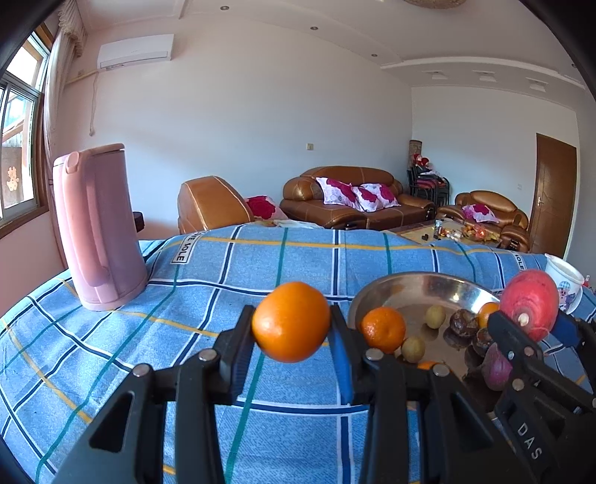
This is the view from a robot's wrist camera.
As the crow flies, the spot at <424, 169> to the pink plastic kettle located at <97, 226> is 4.29 m.
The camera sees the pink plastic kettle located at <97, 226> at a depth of 0.21 m.
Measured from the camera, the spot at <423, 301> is 0.27 m away.
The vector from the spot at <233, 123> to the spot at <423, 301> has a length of 2.50 m.
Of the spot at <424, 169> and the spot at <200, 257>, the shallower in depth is the spot at <200, 257>.
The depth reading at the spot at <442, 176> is 3.38 m.
